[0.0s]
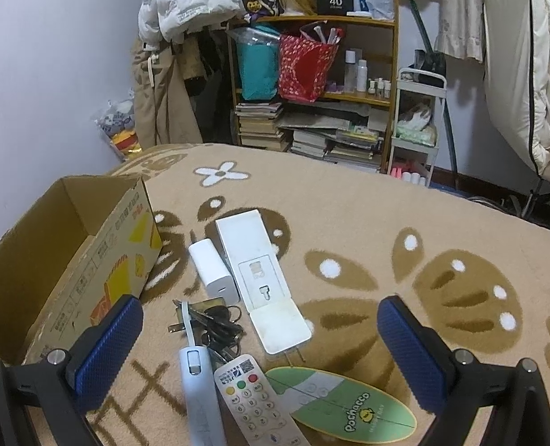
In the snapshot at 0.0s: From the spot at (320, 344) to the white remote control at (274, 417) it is 9 cm.
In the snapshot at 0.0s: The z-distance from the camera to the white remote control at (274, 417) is 18 cm.
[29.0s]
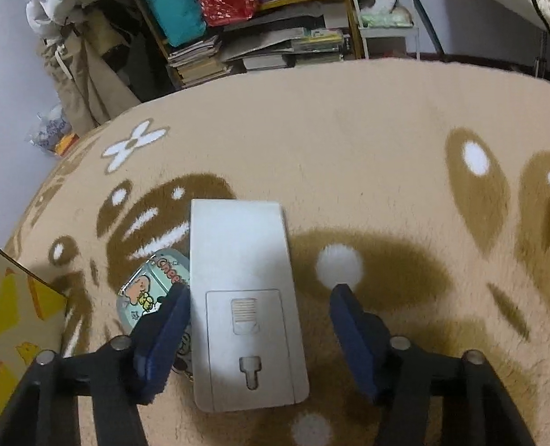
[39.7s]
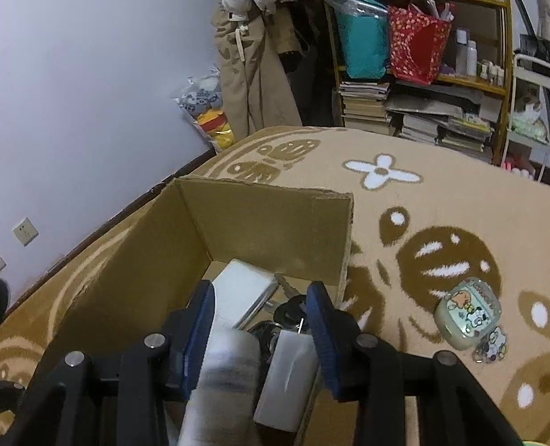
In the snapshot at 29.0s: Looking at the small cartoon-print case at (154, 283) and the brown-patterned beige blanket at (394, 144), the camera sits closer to the small cartoon-print case.
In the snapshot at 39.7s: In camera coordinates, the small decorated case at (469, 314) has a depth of 17 cm.
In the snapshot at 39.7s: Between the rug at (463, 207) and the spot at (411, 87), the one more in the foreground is the rug at (463, 207).
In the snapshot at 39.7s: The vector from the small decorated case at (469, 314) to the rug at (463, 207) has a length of 16 cm.
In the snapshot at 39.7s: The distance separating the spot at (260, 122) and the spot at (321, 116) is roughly 27 cm.
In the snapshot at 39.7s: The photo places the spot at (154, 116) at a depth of 102 cm.
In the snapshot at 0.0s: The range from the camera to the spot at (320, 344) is 24 cm.
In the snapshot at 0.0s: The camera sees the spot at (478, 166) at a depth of 110 cm.
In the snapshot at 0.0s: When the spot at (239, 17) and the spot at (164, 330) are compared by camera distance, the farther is the spot at (239, 17).
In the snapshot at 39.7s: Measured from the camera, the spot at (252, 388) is 15 cm away.
